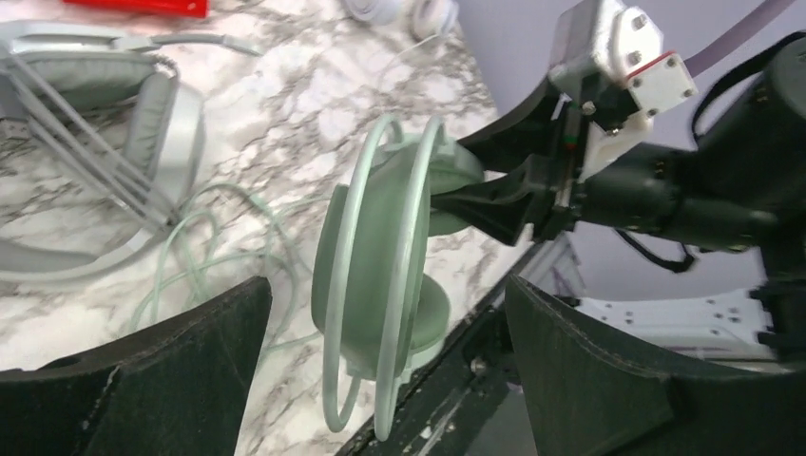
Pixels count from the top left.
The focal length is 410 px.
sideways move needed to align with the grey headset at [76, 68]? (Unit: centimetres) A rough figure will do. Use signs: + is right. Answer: -22
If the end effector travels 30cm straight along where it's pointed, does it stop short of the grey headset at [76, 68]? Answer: no
